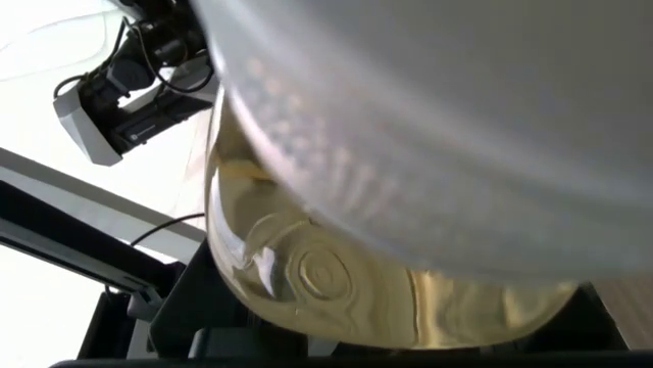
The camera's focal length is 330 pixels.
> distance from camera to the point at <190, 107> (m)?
About 0.528 meters.
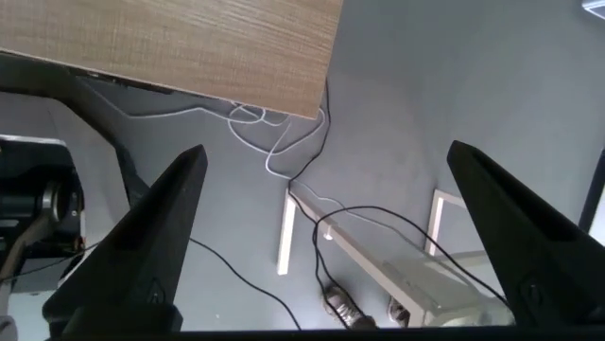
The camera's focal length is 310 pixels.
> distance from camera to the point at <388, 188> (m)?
About 1.249 meters.
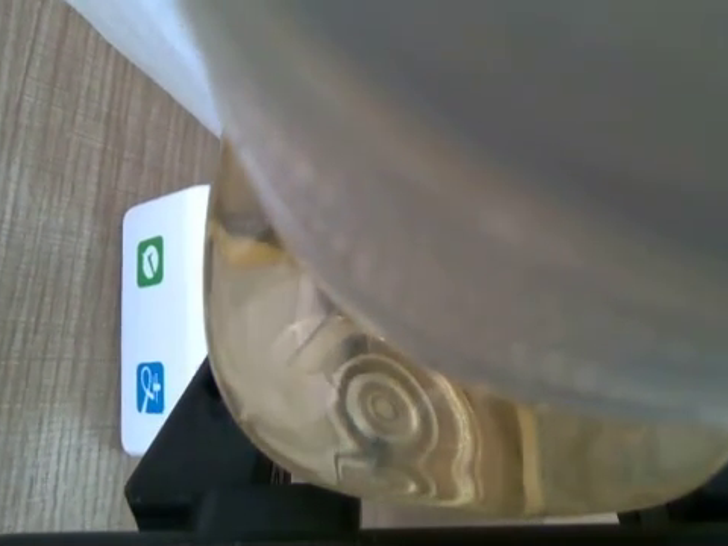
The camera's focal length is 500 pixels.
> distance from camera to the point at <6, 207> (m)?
About 0.174 meters.
